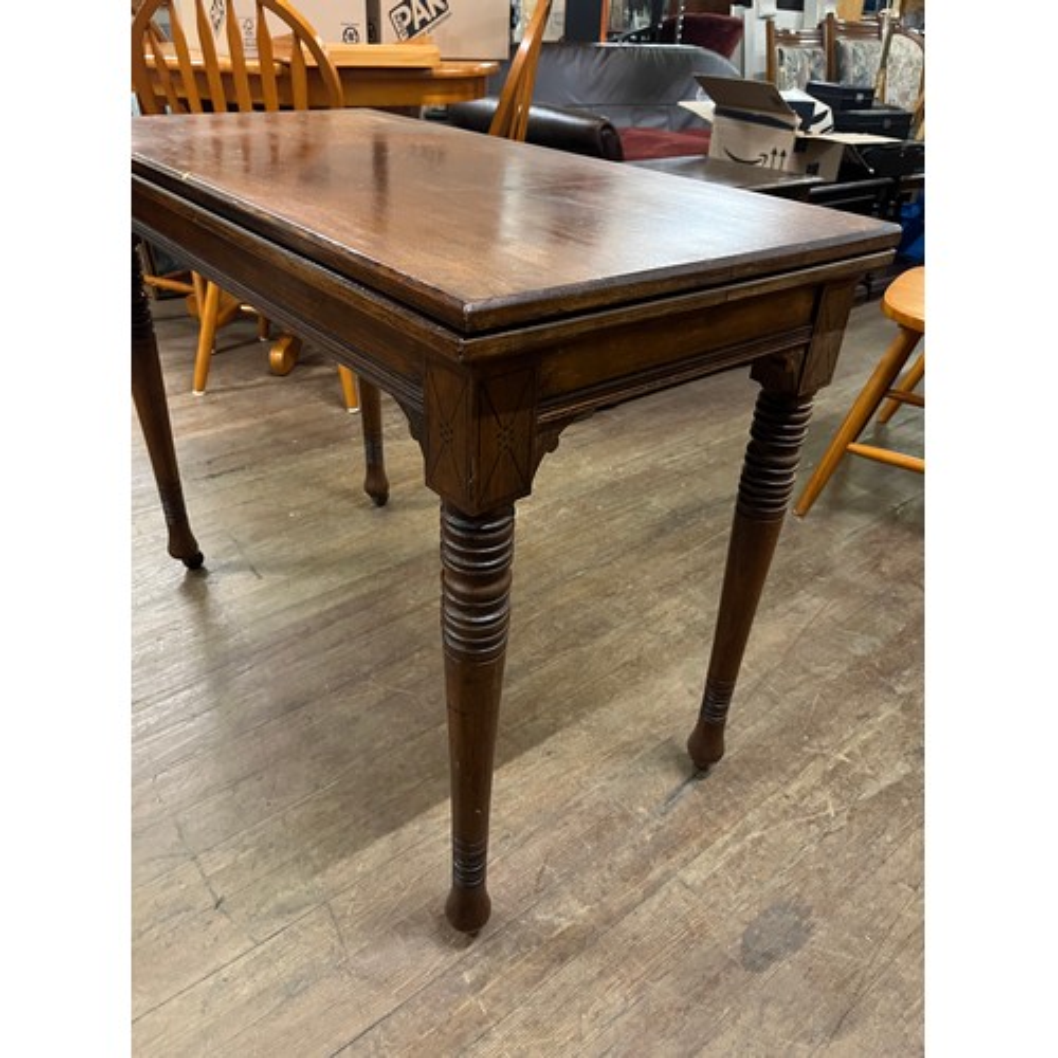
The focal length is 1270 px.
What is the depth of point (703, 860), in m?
2.119
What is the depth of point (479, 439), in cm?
149.4
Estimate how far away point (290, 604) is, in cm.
266.9
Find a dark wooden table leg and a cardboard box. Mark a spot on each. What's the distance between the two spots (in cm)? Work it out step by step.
Dark wooden table leg: at (475, 690), depth ~ 172.3 cm
Cardboard box: at (767, 130), depth ~ 429.3 cm
Gap across the image ~ 179.8 cm
Depth gap = 429.3 - 172.3 = 257.0 cm
Total distance = sqrt(gap across the image**2 + depth gap**2) = sqrt(179.8**2 + 257.0**2) = 313.7 cm
